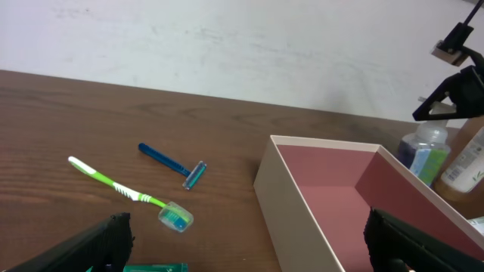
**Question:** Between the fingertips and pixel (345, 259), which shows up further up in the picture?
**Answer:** The fingertips

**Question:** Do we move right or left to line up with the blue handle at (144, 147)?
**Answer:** Left

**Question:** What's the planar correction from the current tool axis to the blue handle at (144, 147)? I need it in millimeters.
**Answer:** 156 mm left, 111 mm down

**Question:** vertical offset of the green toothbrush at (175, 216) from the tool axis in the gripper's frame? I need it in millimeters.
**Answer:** 138 mm down

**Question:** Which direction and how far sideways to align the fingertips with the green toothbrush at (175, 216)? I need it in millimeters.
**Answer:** 80 mm left

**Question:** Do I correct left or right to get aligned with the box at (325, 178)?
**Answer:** Right

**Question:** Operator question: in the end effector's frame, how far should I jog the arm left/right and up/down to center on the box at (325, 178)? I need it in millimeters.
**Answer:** 136 mm right, 170 mm down

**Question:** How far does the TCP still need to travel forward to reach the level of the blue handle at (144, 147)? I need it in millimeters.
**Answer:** 264 mm

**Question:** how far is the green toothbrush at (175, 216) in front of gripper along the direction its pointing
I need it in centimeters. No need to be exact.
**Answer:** 15 cm

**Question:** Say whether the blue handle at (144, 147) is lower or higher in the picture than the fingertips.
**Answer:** Higher

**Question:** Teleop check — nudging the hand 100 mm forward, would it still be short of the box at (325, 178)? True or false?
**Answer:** True

